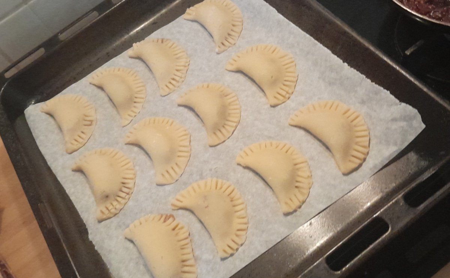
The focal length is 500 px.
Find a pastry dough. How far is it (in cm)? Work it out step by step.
Location: (336, 131)
Endpoints: (306, 106), (365, 157)
Size in the image = √((365 - 306)² + (157 - 106)²) = 78 px
True size ≈ 8.8 cm
Distance from the camera = focal length · true size / size in the image = 500 · 8.8 / 78 = 56.4 cm
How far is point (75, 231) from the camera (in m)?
0.584
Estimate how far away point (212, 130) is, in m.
0.608
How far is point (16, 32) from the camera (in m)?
0.690
